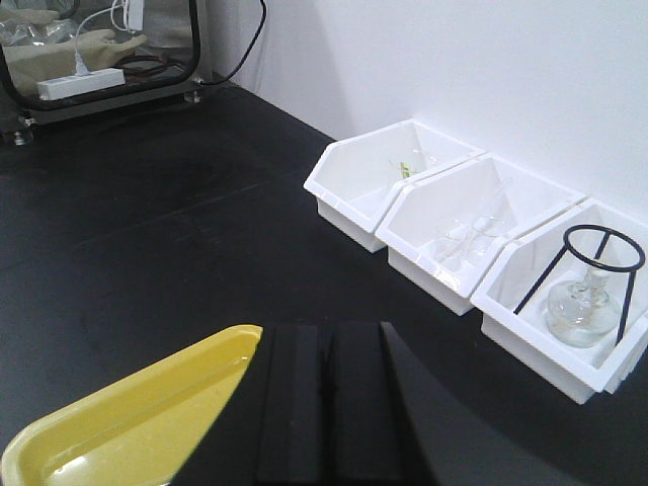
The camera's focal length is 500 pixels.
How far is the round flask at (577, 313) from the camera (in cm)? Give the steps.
Real span ≈ 7.7 cm
Opposite edges: (549, 328), (610, 296)
Apparent span = √((610 − 549)² + (328 − 296)²) = 69 px
Depth = focal length × real span ÷ apparent span = 500 × 7.7 ÷ 69 = 55.8 cm
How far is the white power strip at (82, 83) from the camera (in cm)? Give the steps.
Real span ≈ 16.8 cm
Opposite edges: (39, 92), (122, 75)
Apparent span = √((122 − 39)² + (92 − 75)²) = 85 px
Depth = focal length × real span ÷ apparent span = 500 × 16.8 ÷ 85 = 98.8 cm
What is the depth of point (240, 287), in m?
0.655
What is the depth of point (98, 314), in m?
0.604
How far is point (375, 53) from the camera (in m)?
0.870
